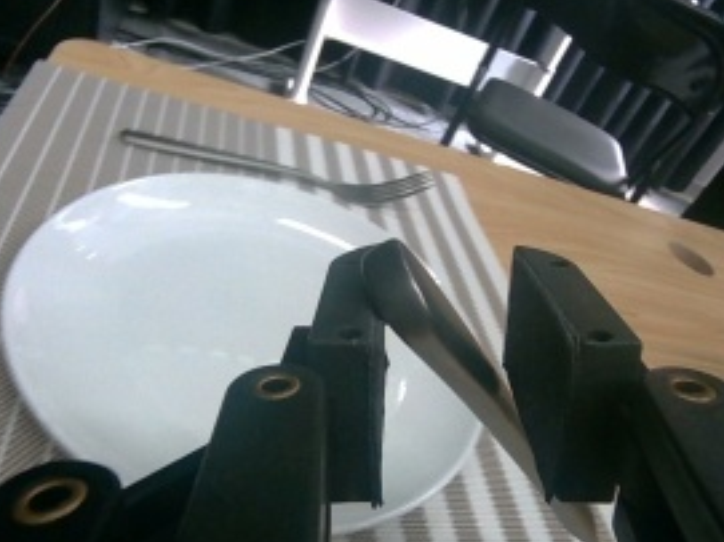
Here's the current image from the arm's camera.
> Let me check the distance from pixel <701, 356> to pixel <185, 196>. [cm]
35.9 cm
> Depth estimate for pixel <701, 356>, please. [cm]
39.7 cm
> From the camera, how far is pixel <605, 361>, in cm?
7.2 cm
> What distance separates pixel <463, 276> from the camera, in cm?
36.2 cm
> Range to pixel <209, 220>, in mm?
302 mm
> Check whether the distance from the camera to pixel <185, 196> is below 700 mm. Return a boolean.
True
